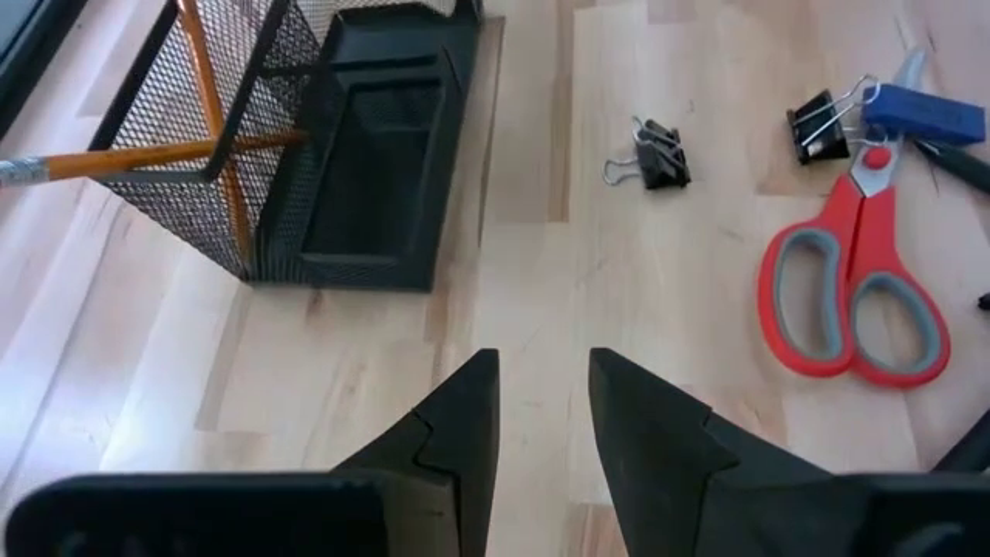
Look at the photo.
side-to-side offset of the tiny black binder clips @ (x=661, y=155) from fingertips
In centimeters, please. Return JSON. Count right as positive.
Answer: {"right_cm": 6.9}
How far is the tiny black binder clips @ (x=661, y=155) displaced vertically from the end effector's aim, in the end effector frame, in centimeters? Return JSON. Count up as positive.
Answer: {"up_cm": 3.1}
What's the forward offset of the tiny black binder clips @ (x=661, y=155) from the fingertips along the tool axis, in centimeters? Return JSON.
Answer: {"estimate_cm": 15.5}
